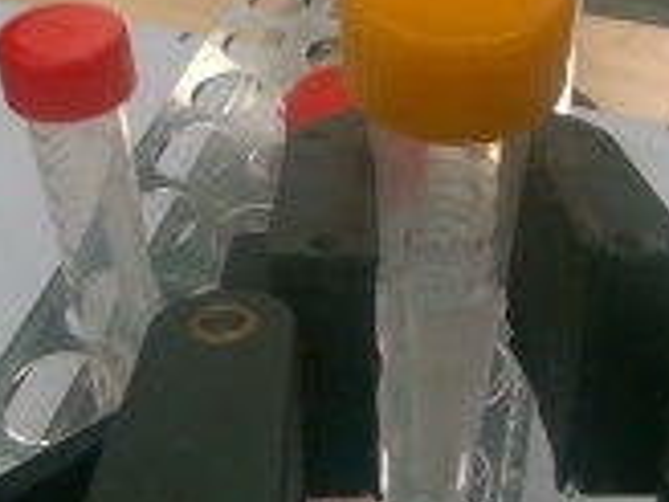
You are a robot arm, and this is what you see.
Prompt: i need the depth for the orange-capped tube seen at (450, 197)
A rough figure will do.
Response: The orange-capped tube seen at (450, 197) sits about 0.08 m away.

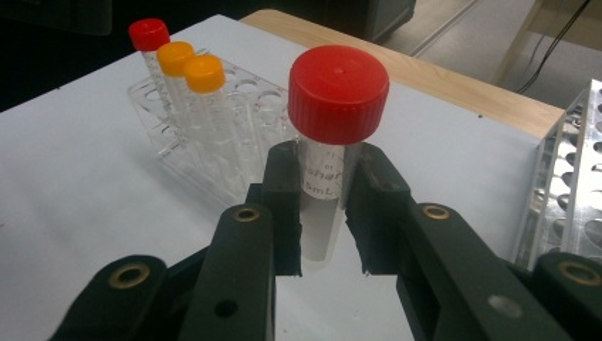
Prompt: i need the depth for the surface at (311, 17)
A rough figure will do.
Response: The surface at (311, 17) sits about 1.35 m away.

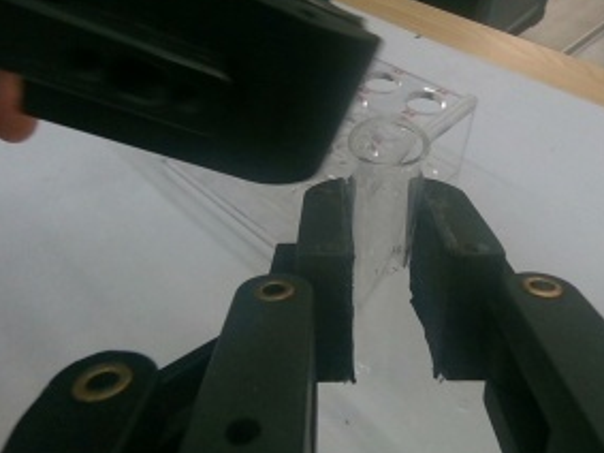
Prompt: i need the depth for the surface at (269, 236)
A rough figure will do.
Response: The surface at (269, 236) sits about 0.24 m away.

